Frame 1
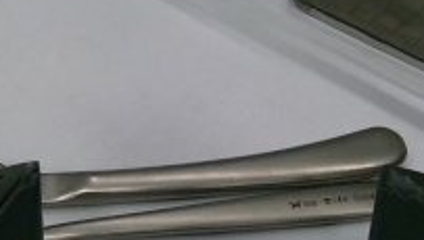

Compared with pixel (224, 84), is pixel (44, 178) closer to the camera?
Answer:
yes
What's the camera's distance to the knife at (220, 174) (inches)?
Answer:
5.8
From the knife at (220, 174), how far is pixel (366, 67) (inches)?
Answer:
3.3
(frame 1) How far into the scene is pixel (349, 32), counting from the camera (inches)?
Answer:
8.1
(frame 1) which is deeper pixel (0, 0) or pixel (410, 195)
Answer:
pixel (0, 0)
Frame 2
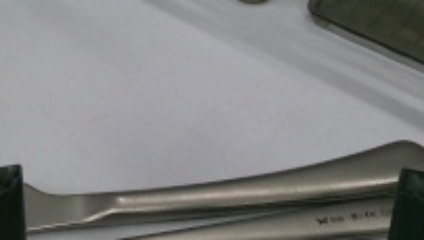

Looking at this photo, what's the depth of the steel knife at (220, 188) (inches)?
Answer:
5.9
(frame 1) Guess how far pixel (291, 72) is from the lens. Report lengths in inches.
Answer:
7.4
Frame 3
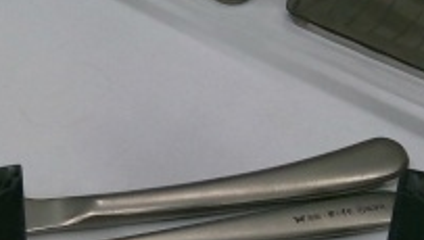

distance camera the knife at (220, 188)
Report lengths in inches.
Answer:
5.9
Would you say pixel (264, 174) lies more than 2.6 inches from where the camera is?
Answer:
yes
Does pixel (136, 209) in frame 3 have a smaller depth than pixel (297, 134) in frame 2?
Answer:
yes
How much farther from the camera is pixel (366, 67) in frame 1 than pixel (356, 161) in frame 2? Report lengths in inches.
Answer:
1.3
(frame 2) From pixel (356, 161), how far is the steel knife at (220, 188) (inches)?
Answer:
1.9
